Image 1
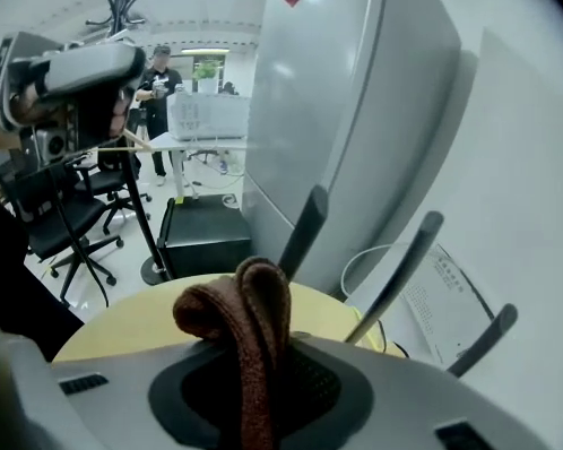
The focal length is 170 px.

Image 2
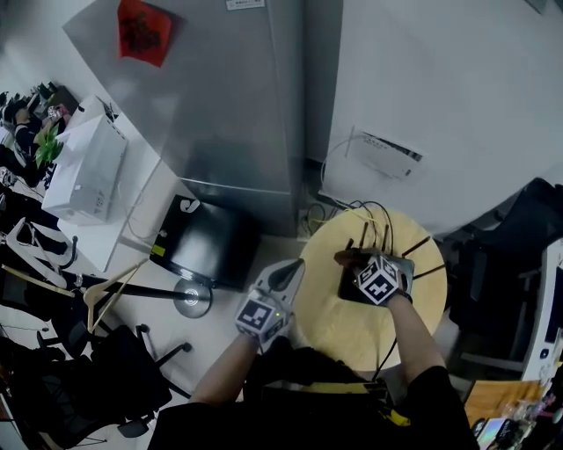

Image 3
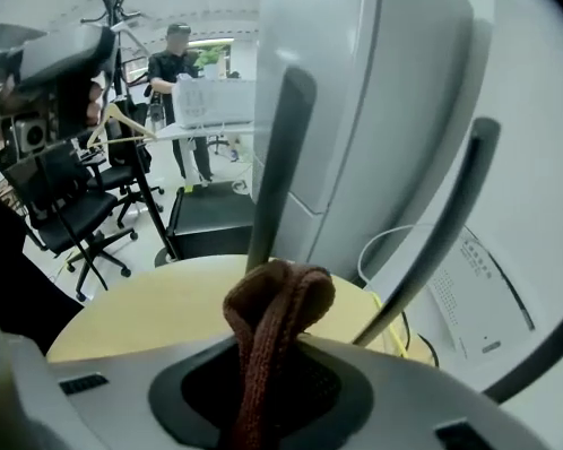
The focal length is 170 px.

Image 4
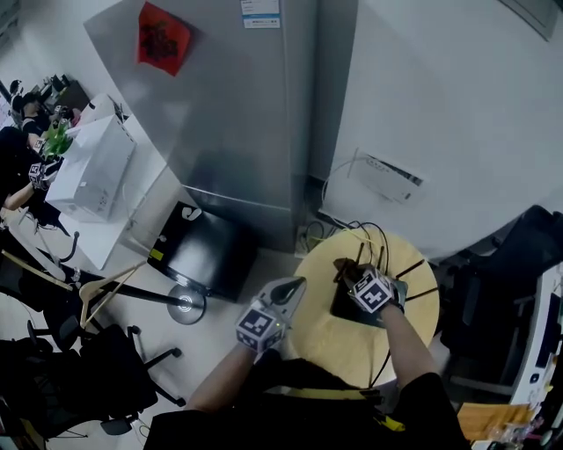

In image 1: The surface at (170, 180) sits 205.1 cm from the camera.
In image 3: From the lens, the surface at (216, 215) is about 69.9 cm away.
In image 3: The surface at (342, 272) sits 84.4 cm from the camera.
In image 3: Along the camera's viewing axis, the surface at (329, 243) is 57.1 cm out.
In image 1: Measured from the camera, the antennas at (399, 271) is 8.3 cm away.
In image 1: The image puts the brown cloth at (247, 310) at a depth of 7.6 cm.
